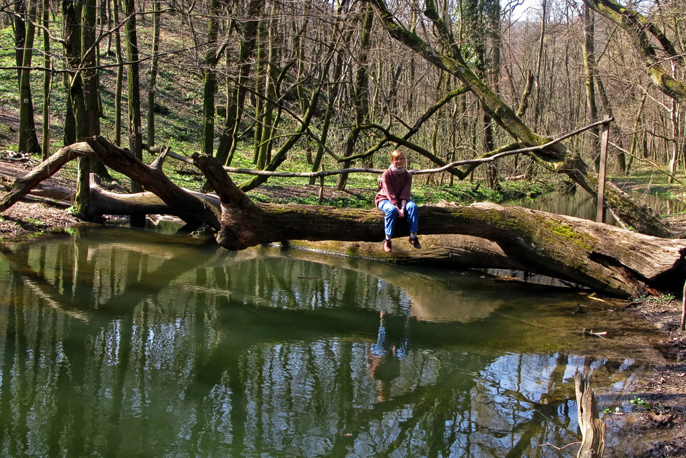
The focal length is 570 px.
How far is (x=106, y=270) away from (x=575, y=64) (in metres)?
30.4

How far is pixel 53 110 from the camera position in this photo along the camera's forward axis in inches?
956

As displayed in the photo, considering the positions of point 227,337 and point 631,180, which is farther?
point 631,180

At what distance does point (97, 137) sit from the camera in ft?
28.4

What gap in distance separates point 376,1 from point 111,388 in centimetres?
887

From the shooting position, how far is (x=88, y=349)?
230 inches

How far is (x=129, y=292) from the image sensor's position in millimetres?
8111

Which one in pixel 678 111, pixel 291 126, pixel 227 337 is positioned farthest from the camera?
pixel 678 111

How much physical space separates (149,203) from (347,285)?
19.6 ft

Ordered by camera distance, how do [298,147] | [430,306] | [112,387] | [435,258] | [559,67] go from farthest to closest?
[559,67] → [298,147] → [435,258] → [430,306] → [112,387]

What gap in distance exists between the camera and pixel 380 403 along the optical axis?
5.06 m

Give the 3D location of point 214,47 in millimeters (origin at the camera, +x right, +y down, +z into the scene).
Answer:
(-3022, -4264, 13377)

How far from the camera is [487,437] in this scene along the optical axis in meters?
4.49

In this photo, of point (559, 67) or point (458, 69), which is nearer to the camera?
point (458, 69)

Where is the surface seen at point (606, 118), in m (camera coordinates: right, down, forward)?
(4.01, -1.68, 8.69)

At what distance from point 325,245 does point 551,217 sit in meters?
4.74

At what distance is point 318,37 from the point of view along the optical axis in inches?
590

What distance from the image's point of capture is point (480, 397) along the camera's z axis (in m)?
5.24

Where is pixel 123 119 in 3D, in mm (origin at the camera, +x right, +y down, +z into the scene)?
(-10298, -5134, 26682)

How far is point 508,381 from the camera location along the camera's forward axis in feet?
18.3

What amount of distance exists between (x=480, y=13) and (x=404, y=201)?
1676 centimetres

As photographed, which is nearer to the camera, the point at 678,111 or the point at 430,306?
the point at 430,306

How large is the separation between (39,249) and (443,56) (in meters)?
8.45
